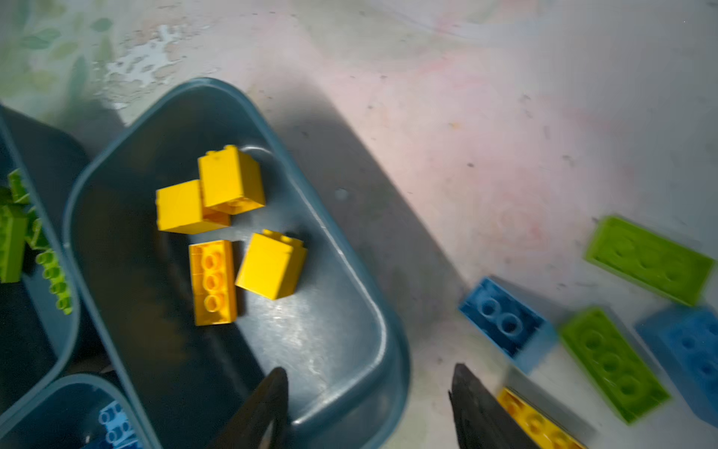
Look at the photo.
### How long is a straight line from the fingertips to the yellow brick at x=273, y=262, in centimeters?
Around 11.3 cm, I'd say.

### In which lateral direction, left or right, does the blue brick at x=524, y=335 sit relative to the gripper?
Going by the photo, right.

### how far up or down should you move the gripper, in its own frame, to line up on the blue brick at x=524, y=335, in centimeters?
Shift 4.0 cm down.

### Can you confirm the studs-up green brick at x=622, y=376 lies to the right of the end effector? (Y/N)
Y.

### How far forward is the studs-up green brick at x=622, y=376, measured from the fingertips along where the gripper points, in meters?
That'd be 0.046 m.

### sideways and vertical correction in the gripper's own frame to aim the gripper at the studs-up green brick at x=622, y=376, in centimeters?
Move 17.1 cm right and 6.5 cm down.

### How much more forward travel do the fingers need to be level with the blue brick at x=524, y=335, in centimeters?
Approximately 5.5 cm.

